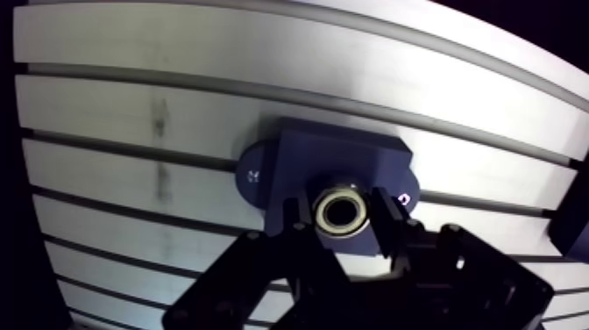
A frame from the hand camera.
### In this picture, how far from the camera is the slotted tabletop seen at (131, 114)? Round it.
19 cm

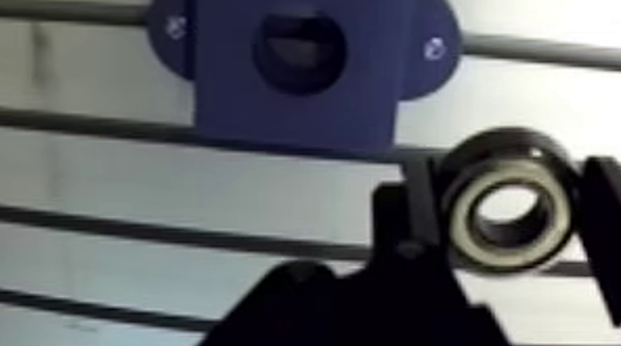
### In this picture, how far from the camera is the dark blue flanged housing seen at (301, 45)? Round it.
29 cm

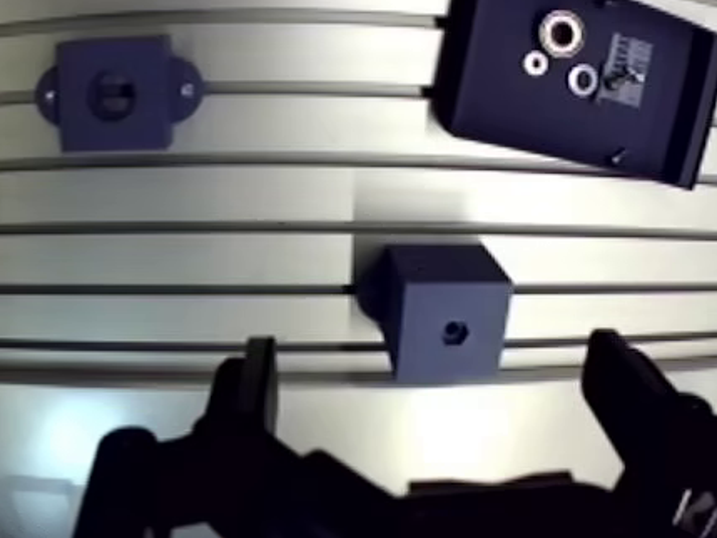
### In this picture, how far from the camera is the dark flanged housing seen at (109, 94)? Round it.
39 cm

